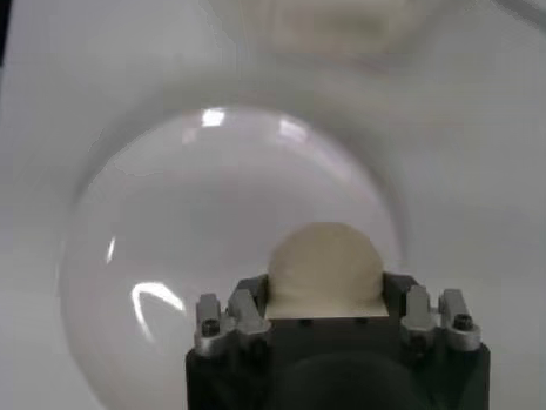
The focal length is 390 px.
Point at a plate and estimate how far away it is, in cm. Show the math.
Pixel: (174, 232)
Edges: (68, 334), (344, 150)
Size in pixels = √((344 - 68)² + (334 - 150)²) = 332 px
Real size ≈ 30.3 cm
Distance = focal length · real size / size in pixels = 390 · 30.3 / 332 = 35.6 cm
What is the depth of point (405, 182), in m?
0.41
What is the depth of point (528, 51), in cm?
43.1
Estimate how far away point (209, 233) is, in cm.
37.6
